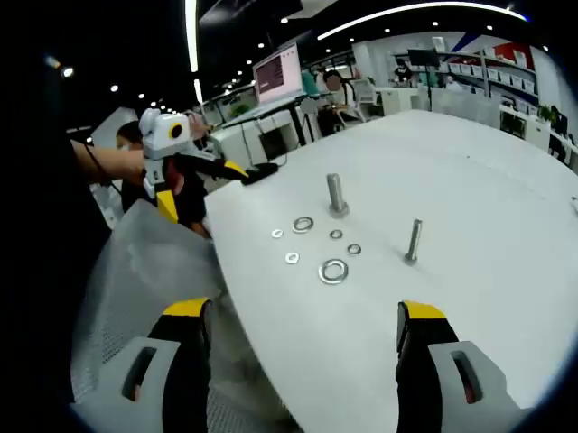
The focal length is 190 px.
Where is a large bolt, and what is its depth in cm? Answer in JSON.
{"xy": [338, 195], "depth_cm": 27.5}
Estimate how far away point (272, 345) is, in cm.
16.6
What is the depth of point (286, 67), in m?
0.607
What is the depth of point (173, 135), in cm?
21.6
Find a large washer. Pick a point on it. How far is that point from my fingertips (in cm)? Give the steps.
Where the fingertips would meet: at (301, 307), depth ≈ 12.5 cm
Large washer: at (334, 271), depth ≈ 22.1 cm
Ahead = object depth - fingertip depth = 22.1 - 12.5 = 9.6 cm
Right of the fingertips ≈ 4.2 cm
Down from the fingertips ≈ -0.1 cm
Distance = sqrt(ahead^2 + right^2 + down^2) = sqrt(9.6^2 + 4.2^2 + (-0.1)^2) = 10.5 cm
